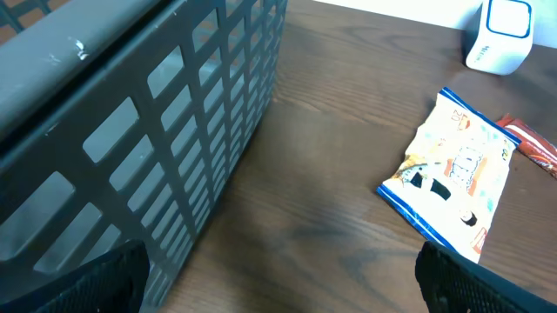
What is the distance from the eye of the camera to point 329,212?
0.341 metres

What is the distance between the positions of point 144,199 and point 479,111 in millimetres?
516

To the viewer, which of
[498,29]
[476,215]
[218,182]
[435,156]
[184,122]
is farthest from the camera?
[498,29]

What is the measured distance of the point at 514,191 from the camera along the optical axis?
37.5 cm

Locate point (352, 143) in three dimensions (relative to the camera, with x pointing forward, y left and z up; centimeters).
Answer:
(40.3, -10.1, 1.9)

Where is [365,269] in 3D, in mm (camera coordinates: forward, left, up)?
(307, -92, -124)

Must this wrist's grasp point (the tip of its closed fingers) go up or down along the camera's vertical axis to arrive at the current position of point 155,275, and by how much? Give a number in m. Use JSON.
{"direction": "down", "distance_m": 0.052}

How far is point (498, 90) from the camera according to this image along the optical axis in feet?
1.617

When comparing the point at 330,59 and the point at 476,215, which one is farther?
the point at 330,59

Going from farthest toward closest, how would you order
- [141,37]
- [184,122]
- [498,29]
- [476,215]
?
[498,29], [476,215], [184,122], [141,37]

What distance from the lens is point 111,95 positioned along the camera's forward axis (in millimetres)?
90

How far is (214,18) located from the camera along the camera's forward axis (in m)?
0.150

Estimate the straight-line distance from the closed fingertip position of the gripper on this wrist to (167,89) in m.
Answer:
0.085

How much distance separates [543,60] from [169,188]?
73.6 cm

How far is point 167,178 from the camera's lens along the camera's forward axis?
0.161 meters

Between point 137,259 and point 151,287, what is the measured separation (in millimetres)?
134

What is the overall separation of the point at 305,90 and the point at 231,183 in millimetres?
201

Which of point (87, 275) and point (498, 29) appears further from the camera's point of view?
point (498, 29)

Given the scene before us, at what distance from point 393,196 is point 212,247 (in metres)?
0.217

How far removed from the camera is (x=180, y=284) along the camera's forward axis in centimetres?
28.6

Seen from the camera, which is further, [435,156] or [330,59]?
[330,59]

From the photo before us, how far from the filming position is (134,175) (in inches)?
4.94

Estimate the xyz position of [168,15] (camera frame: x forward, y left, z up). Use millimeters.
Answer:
(103, 41, 52)

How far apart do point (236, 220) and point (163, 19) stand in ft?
0.844

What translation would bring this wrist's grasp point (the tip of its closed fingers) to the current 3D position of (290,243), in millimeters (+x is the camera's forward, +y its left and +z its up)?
(222, -11, -63)

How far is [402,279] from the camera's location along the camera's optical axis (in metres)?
0.304

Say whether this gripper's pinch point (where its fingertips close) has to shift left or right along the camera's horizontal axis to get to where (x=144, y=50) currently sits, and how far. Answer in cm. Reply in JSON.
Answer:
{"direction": "left", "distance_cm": 4.6}
